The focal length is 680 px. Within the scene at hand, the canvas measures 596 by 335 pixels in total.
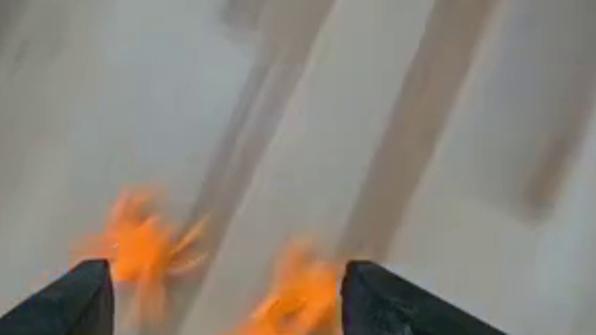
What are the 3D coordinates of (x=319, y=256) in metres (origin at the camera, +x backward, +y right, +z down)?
(-0.182, 0.005, 0.024)

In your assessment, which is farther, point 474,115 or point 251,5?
point 474,115

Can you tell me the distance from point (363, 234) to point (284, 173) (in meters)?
0.028

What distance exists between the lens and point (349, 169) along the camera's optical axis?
0.612 feet

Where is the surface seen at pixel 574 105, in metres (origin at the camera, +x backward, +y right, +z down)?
(-0.215, 0.079, -0.018)

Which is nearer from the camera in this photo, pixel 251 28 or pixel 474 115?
pixel 251 28

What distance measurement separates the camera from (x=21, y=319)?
76mm

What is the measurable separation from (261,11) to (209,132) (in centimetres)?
3.5

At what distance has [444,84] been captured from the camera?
199 mm

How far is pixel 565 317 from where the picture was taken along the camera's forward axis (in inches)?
8.33

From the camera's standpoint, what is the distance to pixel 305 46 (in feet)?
0.600

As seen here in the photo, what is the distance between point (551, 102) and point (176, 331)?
5.01 inches

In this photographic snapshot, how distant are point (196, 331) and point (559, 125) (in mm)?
122

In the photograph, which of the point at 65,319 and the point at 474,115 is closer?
the point at 65,319

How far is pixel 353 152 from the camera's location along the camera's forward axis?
18.7 centimetres

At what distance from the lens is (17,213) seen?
153mm

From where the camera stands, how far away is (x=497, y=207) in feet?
0.669

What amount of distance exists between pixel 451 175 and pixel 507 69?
0.117 ft

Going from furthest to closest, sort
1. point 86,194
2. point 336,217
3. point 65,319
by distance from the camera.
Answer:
point 336,217 > point 86,194 > point 65,319

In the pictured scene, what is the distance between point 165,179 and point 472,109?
0.090 metres

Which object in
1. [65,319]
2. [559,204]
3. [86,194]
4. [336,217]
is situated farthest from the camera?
[559,204]

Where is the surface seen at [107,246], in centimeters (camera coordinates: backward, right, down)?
(-16.0, -4.7, 1.9)

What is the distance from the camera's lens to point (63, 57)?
0.158 metres
